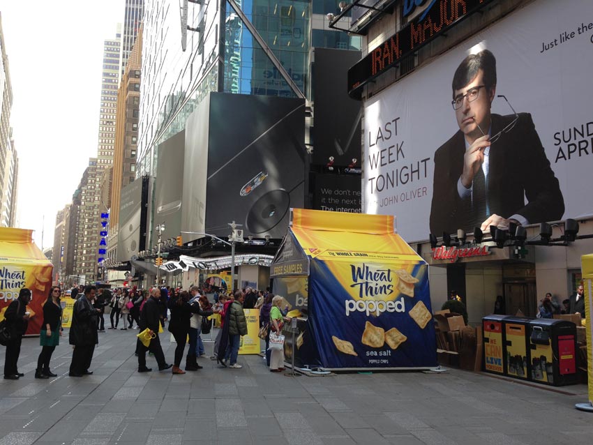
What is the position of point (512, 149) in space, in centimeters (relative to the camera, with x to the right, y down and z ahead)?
(763, -258, 1969)

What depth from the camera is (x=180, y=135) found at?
2498 inches

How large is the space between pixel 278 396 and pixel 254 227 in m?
42.7

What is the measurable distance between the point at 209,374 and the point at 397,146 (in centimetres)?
1768

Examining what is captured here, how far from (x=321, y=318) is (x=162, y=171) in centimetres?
5992

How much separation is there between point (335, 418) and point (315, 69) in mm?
50662

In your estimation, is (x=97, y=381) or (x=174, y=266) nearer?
(x=97, y=381)

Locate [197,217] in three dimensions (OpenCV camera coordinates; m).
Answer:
(-9.62, -0.51, 53.91)

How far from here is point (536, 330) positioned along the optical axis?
11.1 m

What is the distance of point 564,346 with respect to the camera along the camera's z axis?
10992mm

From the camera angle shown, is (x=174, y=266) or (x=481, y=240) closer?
(x=481, y=240)

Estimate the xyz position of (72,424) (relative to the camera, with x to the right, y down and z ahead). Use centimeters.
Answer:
(-290, 261, 721)

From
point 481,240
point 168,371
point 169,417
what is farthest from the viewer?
point 481,240

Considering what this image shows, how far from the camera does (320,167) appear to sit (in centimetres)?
5525

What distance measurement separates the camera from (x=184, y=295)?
12023 mm

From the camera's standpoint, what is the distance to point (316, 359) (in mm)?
12203

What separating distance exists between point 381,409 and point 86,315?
6108 mm

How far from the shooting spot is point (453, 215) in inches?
890

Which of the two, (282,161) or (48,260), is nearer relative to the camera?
(48,260)

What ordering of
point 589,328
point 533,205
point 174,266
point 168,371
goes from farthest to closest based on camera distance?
point 174,266 > point 533,205 > point 168,371 > point 589,328

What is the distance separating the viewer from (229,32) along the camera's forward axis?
53469mm

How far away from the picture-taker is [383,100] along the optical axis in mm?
28391

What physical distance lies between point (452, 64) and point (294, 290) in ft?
45.6
